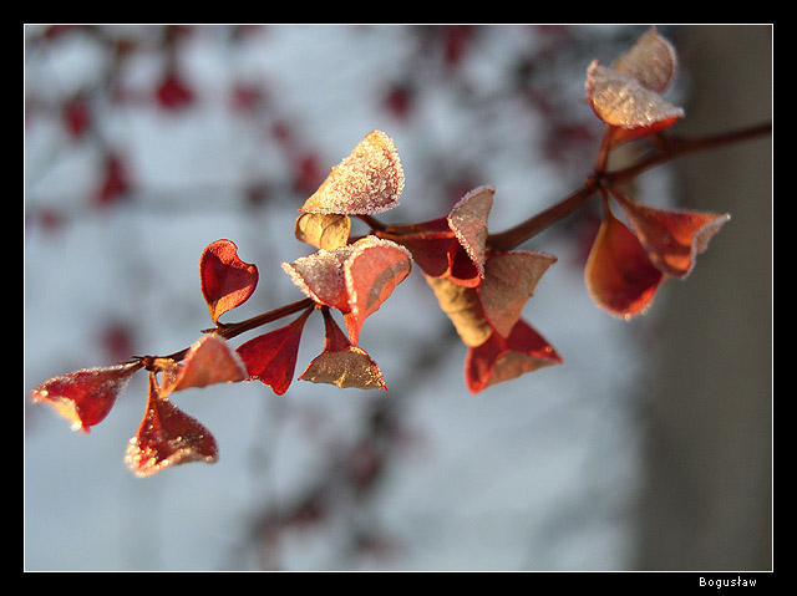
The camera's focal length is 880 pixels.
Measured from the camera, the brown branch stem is 5 inches away.
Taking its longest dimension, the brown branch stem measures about 4 inches.
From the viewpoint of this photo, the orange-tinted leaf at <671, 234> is 5 inches away.
